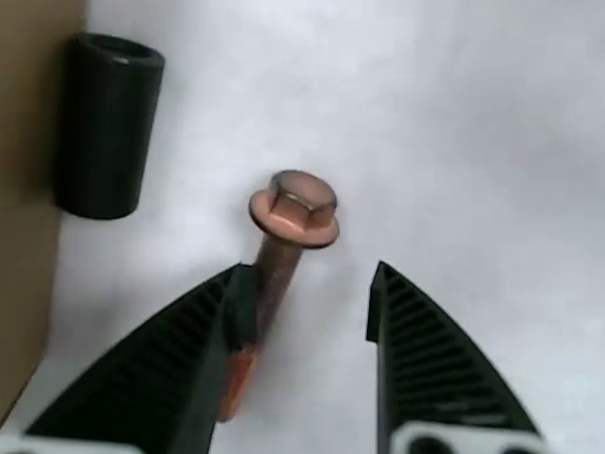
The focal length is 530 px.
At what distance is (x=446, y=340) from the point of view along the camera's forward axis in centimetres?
10.1

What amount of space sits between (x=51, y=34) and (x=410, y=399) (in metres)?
0.09

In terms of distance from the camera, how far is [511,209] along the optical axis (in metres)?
0.14

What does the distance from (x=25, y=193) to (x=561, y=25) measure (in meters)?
0.12

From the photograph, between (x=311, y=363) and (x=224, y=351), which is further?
(x=311, y=363)

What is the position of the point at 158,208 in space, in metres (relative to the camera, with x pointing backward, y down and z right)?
(-0.132, -0.005, -0.036)

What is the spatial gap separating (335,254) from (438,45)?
0.183 ft

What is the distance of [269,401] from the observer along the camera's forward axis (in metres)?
0.16

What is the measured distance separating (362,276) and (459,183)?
3.4cm

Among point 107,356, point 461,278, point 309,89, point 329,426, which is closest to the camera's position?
point 107,356

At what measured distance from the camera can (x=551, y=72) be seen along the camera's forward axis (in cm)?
12.1

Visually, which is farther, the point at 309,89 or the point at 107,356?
the point at 309,89

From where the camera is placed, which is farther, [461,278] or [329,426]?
[329,426]

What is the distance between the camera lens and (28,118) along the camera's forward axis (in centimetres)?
9.9

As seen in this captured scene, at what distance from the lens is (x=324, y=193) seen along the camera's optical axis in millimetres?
119

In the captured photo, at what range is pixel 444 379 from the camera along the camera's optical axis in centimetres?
9.2

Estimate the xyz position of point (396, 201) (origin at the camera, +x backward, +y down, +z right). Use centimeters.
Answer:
(-13.3, -0.6, 2.3)

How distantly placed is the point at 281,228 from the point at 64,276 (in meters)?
0.07

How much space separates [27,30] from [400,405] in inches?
3.51

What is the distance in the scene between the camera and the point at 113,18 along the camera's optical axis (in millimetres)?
113

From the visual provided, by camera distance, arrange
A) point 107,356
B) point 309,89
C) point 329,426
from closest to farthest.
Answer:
point 107,356 → point 309,89 → point 329,426

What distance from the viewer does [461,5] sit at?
4.49 inches

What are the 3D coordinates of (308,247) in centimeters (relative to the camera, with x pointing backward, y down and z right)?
(-11.8, 0.4, 0.1)
